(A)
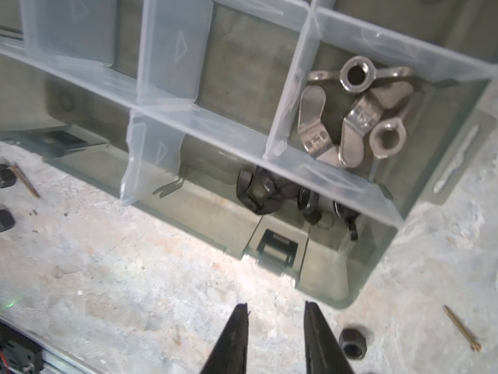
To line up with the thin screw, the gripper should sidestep left.
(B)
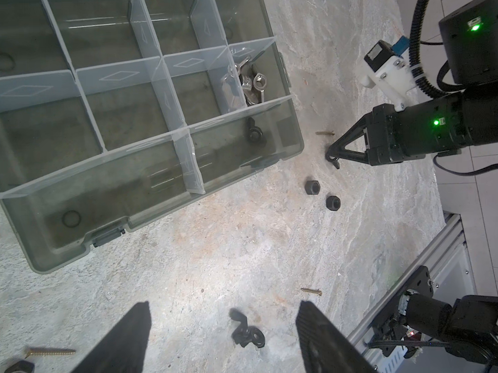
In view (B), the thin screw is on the left.
